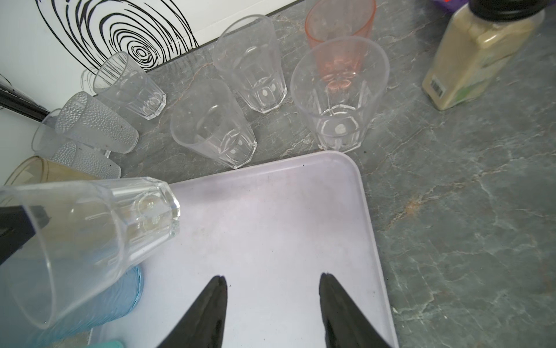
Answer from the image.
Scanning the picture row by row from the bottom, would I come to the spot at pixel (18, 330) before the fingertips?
yep

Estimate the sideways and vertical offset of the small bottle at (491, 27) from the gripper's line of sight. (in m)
right by 0.162, up by 0.112

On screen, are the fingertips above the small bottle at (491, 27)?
nope

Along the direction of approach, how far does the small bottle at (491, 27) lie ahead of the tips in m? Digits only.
0.108

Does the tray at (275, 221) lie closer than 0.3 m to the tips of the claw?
yep

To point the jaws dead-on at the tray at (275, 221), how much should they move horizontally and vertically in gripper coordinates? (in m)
right by 0.007, down by 0.071

